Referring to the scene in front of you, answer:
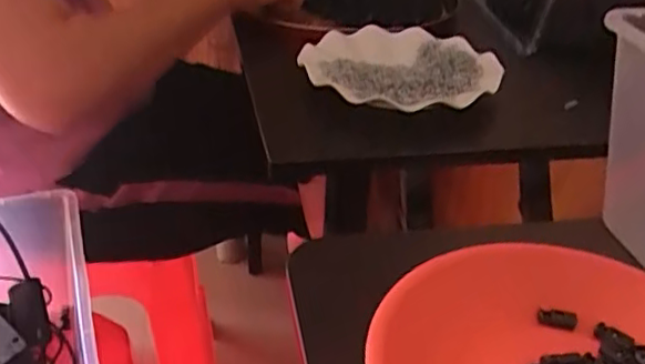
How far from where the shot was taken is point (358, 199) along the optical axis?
1.956ft

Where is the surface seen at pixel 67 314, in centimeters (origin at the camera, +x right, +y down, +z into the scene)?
(-28.9, 15.0, 77.7)

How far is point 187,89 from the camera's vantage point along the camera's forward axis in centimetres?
105.5

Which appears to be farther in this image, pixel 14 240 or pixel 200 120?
pixel 200 120

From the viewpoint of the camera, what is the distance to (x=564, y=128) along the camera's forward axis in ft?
2.108

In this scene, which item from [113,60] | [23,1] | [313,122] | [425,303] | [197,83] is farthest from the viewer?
[197,83]

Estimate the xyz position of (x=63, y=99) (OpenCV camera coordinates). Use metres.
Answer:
(-0.292, -0.093, 0.775)

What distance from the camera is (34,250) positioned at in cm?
76.8

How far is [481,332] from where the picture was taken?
1.246 ft

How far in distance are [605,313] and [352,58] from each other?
0.368m

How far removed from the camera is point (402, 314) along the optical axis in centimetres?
36.5

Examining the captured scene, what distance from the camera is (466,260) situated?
15.75 inches

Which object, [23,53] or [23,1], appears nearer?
[23,1]

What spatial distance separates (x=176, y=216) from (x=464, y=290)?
0.572m

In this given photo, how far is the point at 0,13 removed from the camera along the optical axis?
0.617 m

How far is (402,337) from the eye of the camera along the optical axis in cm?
35.7

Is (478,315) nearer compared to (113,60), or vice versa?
(478,315)

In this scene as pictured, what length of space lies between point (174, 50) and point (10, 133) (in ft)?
0.695

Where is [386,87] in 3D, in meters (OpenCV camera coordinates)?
(0.056, -0.084, 0.606)

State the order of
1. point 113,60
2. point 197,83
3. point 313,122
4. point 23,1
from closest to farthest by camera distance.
point 23,1 → point 313,122 → point 113,60 → point 197,83

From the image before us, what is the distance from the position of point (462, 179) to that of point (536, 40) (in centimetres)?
16.7

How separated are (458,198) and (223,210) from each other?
13.51 inches

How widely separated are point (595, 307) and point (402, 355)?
0.403 ft
